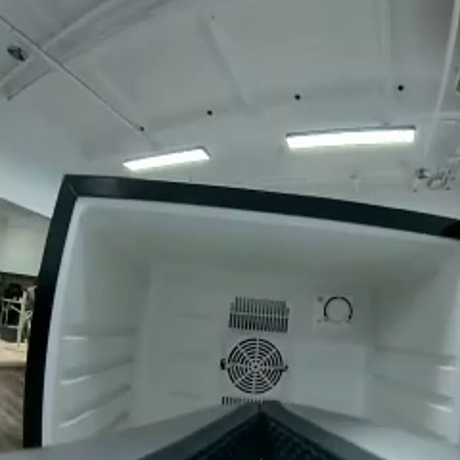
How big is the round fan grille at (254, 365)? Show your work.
Actual size ≈ 8.3 cm
Edge pixels: (235, 346), (275, 386)
Apparent size = √((275 - 235)² + (386 - 346)²) = 57 px
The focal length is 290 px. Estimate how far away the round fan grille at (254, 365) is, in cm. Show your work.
Depth = focal length · actual size / apparent size = 290 · 8.3 / 57 = 42.2 cm
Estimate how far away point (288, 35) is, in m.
2.19
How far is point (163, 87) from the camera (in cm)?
289.5
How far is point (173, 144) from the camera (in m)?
3.89
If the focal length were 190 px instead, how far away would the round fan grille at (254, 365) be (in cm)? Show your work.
Depth = focal length · actual size / apparent size = 190 · 8.3 / 57 = 27.7 cm
